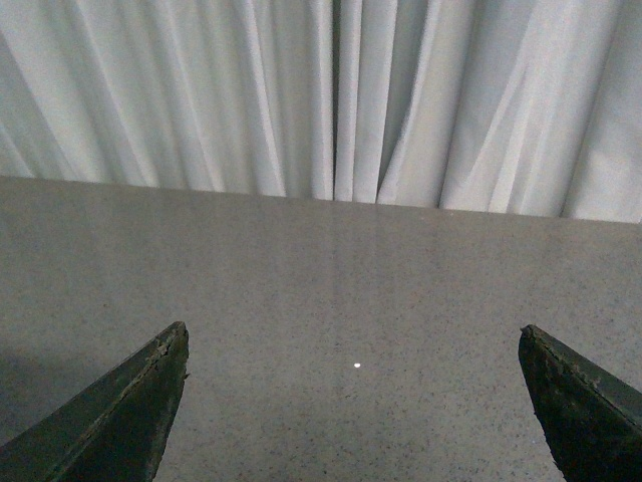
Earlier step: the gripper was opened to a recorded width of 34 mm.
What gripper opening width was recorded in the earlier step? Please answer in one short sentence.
The recorded gripper opening width was 34 mm.
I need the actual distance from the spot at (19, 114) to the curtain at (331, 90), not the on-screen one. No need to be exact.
0.60m.
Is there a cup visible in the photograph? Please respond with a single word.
No
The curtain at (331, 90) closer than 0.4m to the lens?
No.
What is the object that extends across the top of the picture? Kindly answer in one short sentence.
It is a pale, pleated curtain.
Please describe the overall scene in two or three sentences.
The photograph shows a flat, grey, speckled surface that is largely bare apart from a tiny bright spot near its centre. Pale, pleated fabric hangs behind its far edge. Two dark, textured gripper fingers reach in from the lower left and lower right corners.
